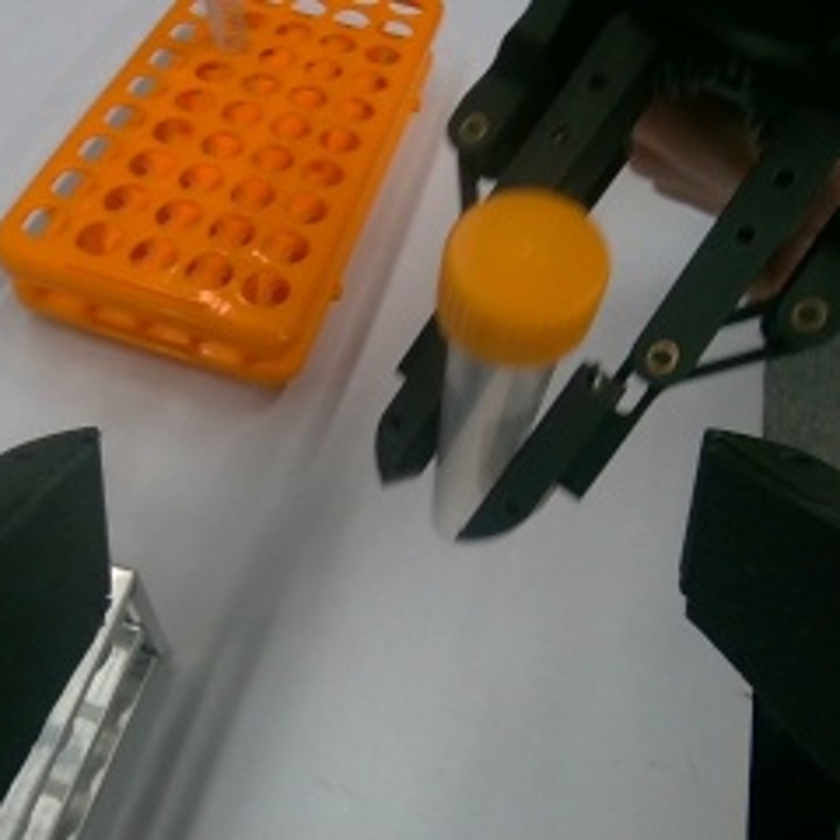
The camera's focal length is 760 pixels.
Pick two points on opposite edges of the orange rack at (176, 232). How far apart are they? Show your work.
Physical size ≈ 12.5 cm
Edges: (100, 98), (364, 209)
Apparent size = sqrt((364 - 100)^2 + (209 - 98)^2) = 286 px
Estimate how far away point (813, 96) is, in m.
0.121
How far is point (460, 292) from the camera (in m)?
0.104
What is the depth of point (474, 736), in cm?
25.1
